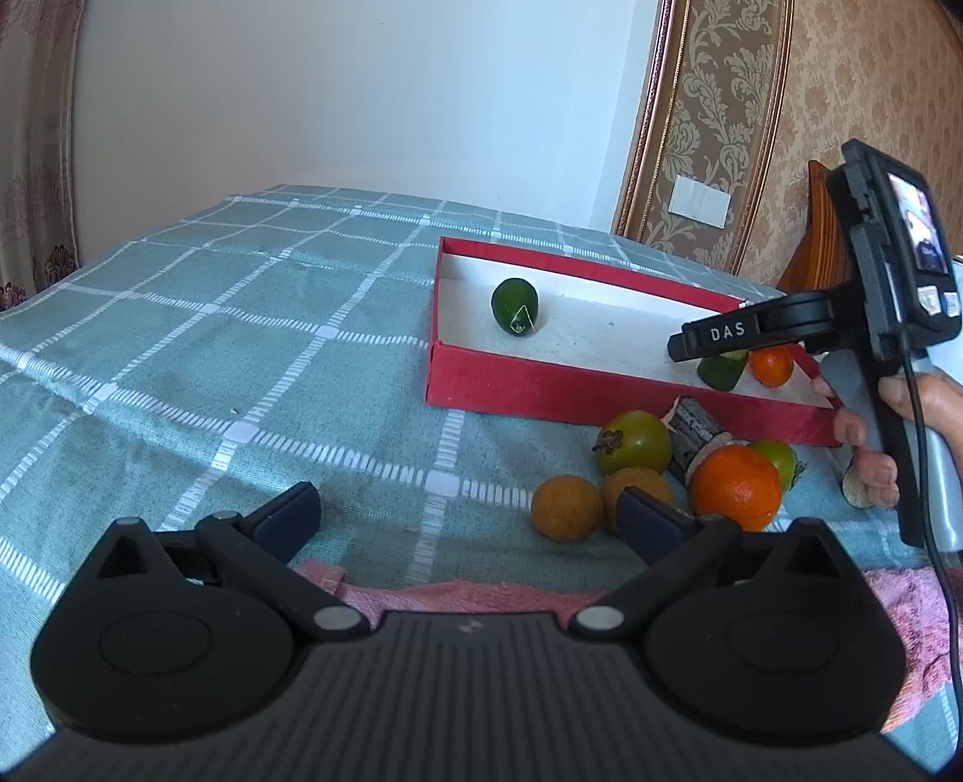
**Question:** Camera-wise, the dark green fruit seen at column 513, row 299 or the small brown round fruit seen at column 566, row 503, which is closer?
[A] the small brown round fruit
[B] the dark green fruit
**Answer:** [A] the small brown round fruit

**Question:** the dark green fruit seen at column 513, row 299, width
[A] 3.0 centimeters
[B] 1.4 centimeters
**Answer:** [A] 3.0 centimeters

